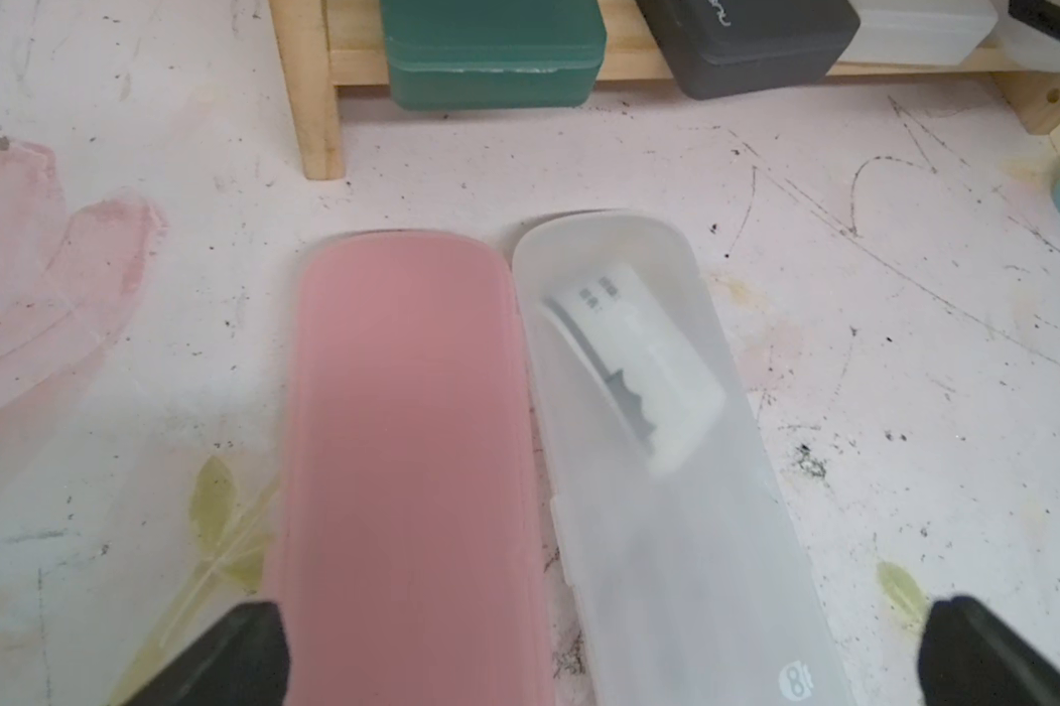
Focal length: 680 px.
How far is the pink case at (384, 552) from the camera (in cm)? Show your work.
Physical size ~ 7.7 cm
Endpoints: (272, 552), (542, 552)
Apparent size = 542 - 272 = 270 px
Depth = focal length * physical size / apparent size = 680 * 7.7 / 270 = 19.4 cm
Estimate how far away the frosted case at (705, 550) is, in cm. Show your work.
Physical size ~ 8.2 cm
Endpoints: (570, 583), (793, 529)
Apparent size = sqrt((793 - 570)**2 + (583 - 529)**2) = 229 px
Depth = focal length * physical size / apparent size = 680 * 8.2 / 229 = 24.3 cm
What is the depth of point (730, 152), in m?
0.331
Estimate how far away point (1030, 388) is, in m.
0.302
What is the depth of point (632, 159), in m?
0.314
